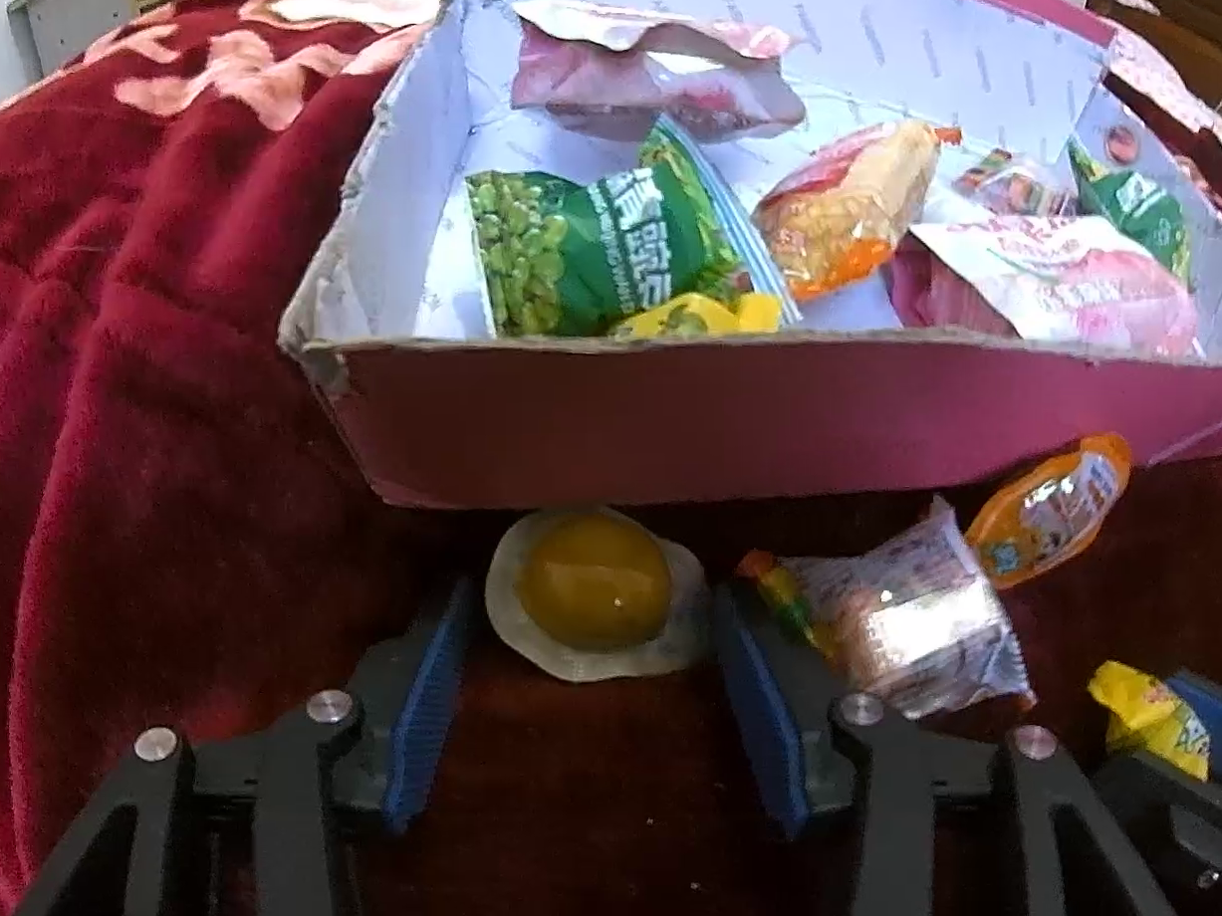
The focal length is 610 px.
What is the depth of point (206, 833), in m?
0.06
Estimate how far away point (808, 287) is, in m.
0.12
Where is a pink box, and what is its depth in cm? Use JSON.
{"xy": [451, 416], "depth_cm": 9.2}
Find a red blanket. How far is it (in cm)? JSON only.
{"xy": [92, 516], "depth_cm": 8.9}
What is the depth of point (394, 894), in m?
0.07
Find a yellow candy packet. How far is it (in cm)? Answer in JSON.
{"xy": [689, 313], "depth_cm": 11.0}
